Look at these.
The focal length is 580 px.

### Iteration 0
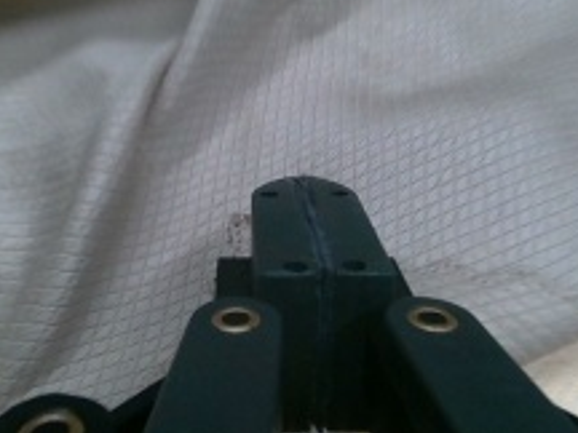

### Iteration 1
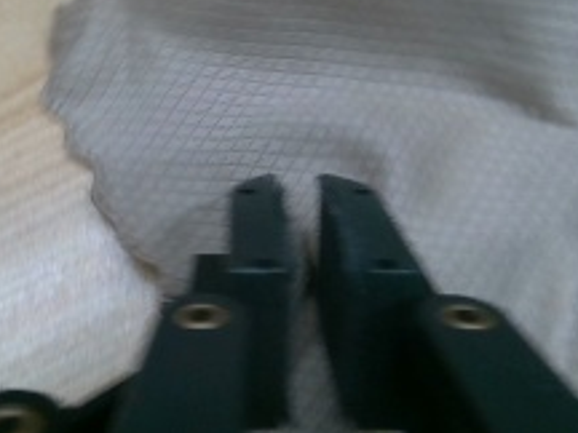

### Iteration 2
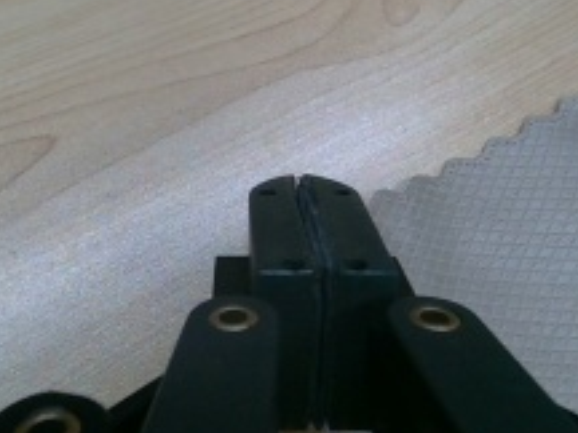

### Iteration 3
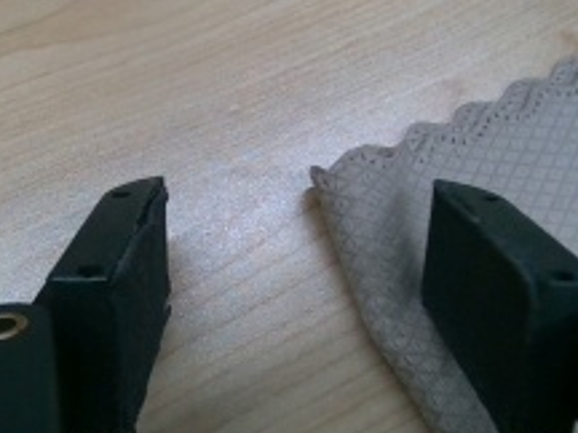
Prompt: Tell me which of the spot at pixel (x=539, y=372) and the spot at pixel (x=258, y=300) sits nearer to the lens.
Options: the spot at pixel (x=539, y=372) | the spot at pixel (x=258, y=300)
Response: the spot at pixel (x=539, y=372)

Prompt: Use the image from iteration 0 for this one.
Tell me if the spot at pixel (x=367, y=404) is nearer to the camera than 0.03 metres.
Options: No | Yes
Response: No

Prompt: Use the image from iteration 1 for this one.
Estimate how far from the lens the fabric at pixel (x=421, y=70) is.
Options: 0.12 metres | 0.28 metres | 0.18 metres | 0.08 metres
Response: 0.12 metres

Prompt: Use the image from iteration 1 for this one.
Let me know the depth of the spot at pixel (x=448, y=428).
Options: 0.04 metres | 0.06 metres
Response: 0.06 metres

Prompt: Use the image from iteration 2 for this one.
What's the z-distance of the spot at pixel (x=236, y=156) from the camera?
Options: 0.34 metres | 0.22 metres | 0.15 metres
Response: 0.15 metres

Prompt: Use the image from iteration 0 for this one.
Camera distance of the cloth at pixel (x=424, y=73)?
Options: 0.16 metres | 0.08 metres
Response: 0.16 metres

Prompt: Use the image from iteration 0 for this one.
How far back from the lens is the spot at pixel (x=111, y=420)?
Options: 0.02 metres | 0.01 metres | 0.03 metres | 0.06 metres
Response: 0.06 metres

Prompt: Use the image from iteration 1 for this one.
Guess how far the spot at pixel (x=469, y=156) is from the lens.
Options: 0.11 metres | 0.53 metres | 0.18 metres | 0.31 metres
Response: 0.11 metres

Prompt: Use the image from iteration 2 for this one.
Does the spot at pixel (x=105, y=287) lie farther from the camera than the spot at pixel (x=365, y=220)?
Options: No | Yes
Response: Yes

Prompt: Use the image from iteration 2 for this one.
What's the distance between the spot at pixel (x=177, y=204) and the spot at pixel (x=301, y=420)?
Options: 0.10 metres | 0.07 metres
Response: 0.07 metres

